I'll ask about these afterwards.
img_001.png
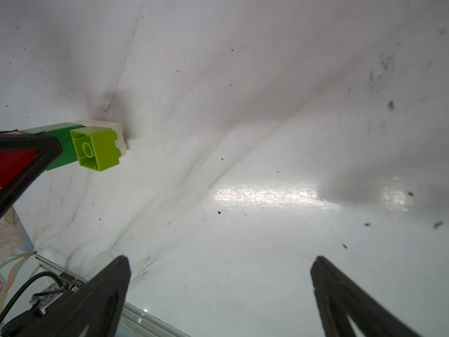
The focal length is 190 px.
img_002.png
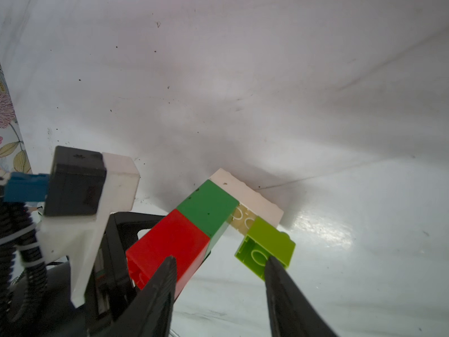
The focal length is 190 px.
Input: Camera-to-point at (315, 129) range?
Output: 0.132 meters
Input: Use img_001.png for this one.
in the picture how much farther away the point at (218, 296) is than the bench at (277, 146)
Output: 0.086 meters
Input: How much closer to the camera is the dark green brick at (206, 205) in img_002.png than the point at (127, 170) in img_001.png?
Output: 0.064 meters
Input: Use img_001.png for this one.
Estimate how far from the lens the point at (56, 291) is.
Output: 0.449 meters
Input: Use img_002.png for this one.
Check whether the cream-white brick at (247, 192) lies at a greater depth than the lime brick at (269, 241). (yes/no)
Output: yes
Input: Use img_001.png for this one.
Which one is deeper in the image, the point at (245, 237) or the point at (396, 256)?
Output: the point at (245, 237)
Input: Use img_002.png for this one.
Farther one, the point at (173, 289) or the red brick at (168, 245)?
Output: the red brick at (168, 245)
